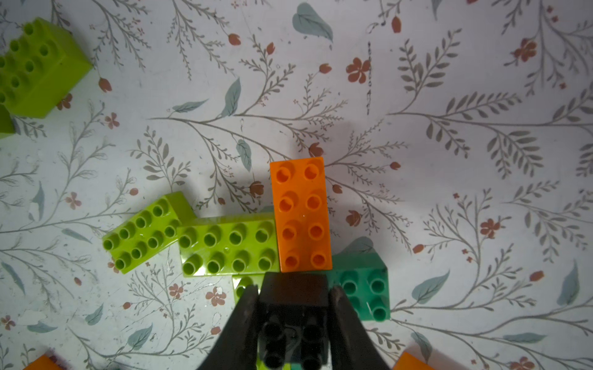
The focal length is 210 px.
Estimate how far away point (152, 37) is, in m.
0.159
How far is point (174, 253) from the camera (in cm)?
17.7
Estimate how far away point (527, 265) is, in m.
0.151
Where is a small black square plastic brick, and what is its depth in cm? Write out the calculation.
Pixel: (293, 341)
Endpoints: (262, 321), (327, 321)
Apparent size = 327 - 262 = 65 px
Real size ≈ 2.6 cm
Distance = focal length * real size / apparent size = 210 * 2.6 / 65 = 8.4 cm
